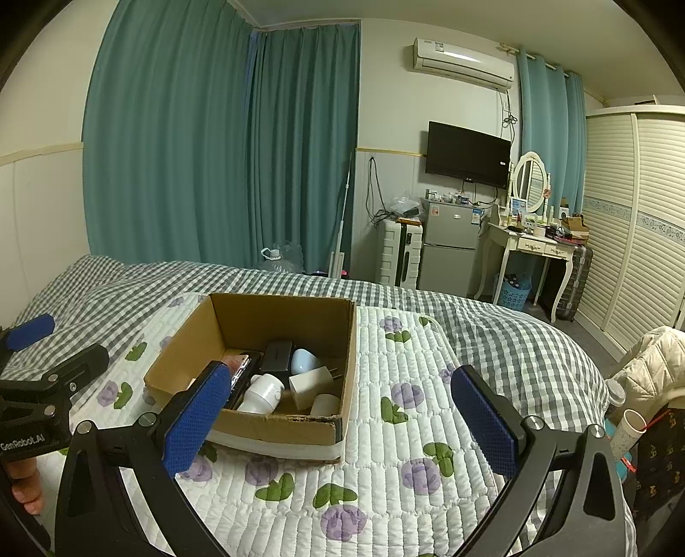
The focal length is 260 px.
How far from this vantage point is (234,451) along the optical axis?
0.258 m

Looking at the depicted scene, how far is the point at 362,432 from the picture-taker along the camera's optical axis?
286 millimetres

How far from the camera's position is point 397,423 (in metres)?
0.290

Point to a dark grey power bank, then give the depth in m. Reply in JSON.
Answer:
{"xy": [278, 355], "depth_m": 0.352}

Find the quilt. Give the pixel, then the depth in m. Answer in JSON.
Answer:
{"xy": [410, 432], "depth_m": 0.274}

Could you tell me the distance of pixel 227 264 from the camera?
6.212 feet

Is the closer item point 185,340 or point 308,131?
point 185,340

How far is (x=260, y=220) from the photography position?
86.84 inches

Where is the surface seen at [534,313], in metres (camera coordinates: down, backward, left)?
(0.227, -1.870, -1.695)

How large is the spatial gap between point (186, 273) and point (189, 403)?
60.9cm

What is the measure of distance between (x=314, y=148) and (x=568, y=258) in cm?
225.8

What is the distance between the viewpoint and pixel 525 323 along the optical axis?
35.8 cm

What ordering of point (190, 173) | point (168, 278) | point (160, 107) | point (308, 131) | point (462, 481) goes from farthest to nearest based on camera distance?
point (308, 131) → point (190, 173) → point (160, 107) → point (168, 278) → point (462, 481)

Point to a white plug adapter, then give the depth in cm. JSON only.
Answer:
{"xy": [308, 386], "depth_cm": 29.9}

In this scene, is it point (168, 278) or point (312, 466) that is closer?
point (312, 466)

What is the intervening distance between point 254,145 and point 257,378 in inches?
85.35

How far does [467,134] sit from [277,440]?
7.288 feet

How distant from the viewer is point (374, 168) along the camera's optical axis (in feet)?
6.350

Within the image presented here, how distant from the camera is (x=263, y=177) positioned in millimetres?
2066

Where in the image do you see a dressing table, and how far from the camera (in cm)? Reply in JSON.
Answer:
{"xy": [535, 247], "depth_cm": 153.8}

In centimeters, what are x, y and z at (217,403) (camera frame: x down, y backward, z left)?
(4.2, -8.1, 4.5)

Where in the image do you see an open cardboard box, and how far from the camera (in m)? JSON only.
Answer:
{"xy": [193, 348], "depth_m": 0.315}

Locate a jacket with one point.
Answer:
(647, 369)
